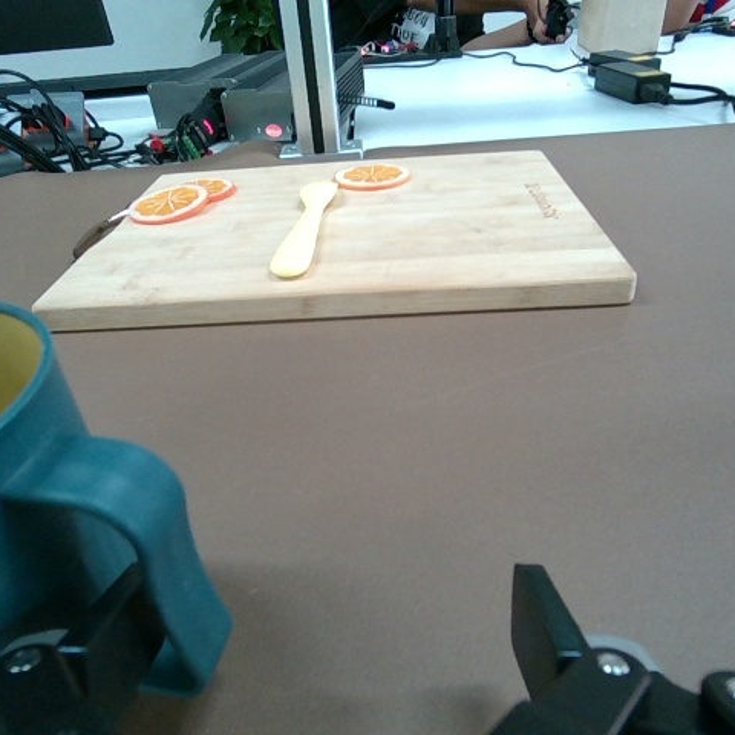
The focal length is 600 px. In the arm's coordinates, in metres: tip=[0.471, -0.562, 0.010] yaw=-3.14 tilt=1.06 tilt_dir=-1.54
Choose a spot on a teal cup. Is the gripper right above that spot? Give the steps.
Teal cup: pixel (14, 513)
Spot straight below the gripper: (344, 634)
Offset right in the picture: about -0.056 m
Offset up in the picture: about -0.020 m (as if seen from straight overhead; perspective puts the point's pixel above the landing spot)
Picture right, in the arm's axes = (cos(yaw), sin(yaw)) = (cos(-3.14), sin(-3.14)) = (-1.000, -0.002)
Picture up, in the arm's axes = (-sin(yaw), cos(yaw)) = (0.002, -1.000)
Move = offset right * picture right + offset up * picture up = -0.056 * (-1.000, -0.002) + (-0.020) * (0.002, -1.000) = (0.056, 0.020) m
Target = tip + move = (0.471, -0.562) + (0.056, 0.020) = (0.527, -0.542) m
Length of the move = sqrt(0.056^2 + 0.020^2) = 0.059 m
Lined up (within 0.02 m)? 0.059 >= 0.02, so no
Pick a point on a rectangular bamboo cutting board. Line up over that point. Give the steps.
Rectangular bamboo cutting board: pixel (484, 230)
Spot straight below the gripper: (344, 634)
Offset right in the picture: about 0.080 m
Offset up in the picture: about 0.254 m
Picture right, in the arm's axes = (cos(yaw), sin(yaw)) = (cos(-3.14), sin(-3.14)) = (-1.000, -0.002)
Picture up, in the arm's axes = (-sin(yaw), cos(yaw)) = (0.002, -1.000)
Move = offset right * picture right + offset up * picture up = 0.080 * (-1.000, -0.002) + 0.254 * (0.002, -1.000) = (-0.079, -0.254) m
Target = tip + move = (0.471, -0.562) + (-0.079, -0.254) = (0.392, -0.816) m
Length of the move = sqrt((-0.079)^2 + (-0.254)^2) = 0.266 m
Lined up already (within 0.02 m)? 0.266 >= 0.02, so no
